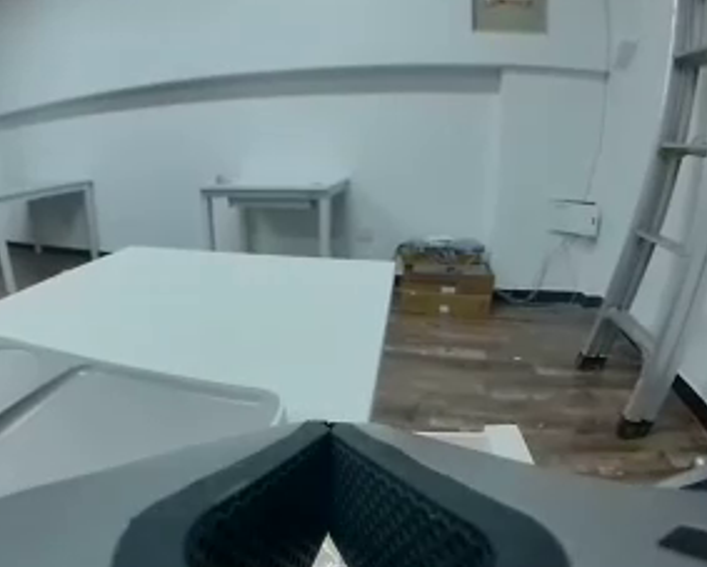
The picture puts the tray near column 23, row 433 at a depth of 0.5 feet.
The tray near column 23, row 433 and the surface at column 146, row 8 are 10.2 feet apart.
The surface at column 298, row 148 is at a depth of 7.9 feet.
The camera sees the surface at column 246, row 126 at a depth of 7.9 feet.
